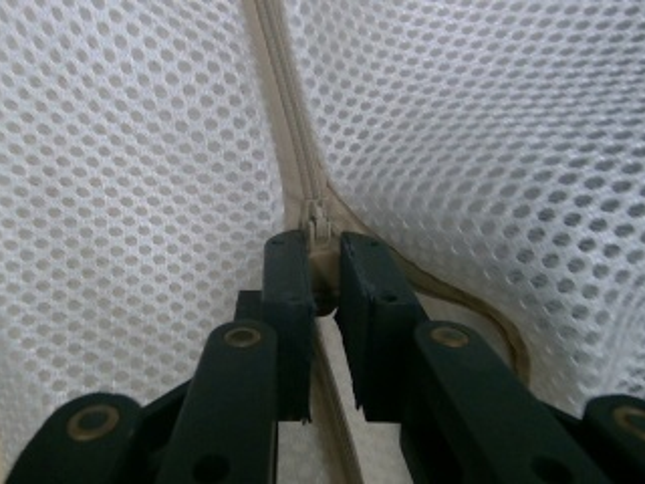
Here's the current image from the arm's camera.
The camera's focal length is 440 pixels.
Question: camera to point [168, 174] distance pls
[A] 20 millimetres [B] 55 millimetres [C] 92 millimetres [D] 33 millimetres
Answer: C

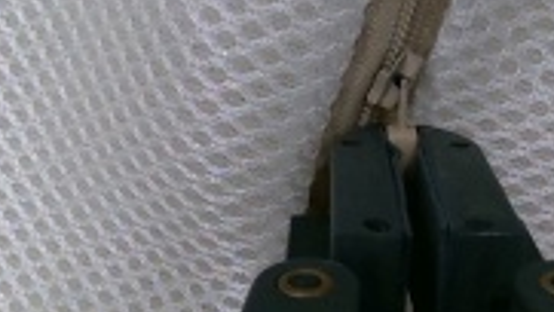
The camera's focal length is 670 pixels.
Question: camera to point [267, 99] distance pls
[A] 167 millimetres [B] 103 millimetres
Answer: B

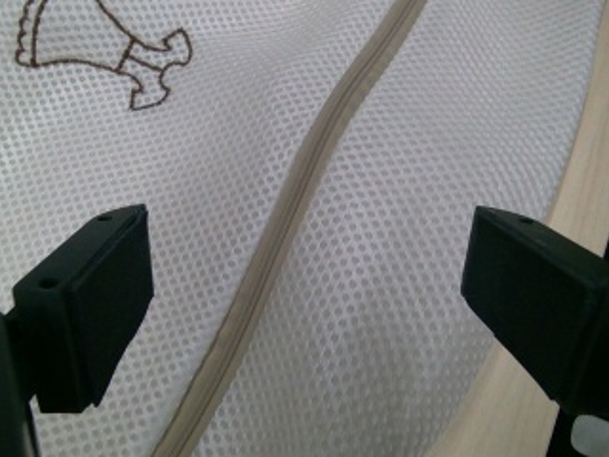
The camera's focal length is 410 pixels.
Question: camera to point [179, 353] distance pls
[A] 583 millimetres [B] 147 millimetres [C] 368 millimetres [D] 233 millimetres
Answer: B

